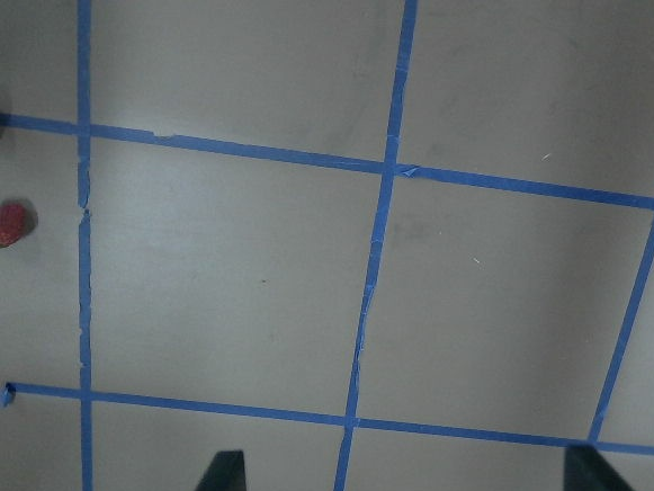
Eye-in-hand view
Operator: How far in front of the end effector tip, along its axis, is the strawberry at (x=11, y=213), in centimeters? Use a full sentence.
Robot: Moving straight along its axis, the tool tip reaches the level of the strawberry at (x=11, y=213) after 25.8 cm.
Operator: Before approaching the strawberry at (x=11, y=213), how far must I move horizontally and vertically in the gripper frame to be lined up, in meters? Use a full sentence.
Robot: The in-plane displacement from the gripper axis to the strawberry at (x=11, y=213) amounts to 0.292 m to the left and 0.078 m up.
